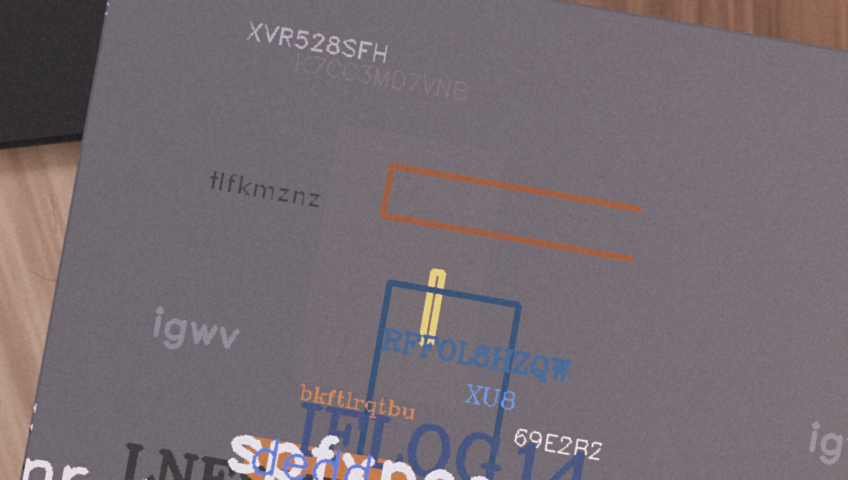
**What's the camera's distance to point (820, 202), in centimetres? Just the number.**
40.1

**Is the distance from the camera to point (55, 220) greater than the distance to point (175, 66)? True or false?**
True.

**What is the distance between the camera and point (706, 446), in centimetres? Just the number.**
39.9

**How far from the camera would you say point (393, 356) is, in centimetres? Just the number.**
40.0

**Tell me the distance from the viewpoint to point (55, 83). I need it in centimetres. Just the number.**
49.0

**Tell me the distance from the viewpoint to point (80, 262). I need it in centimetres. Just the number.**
40.1

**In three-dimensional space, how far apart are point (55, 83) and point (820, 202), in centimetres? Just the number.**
21.8

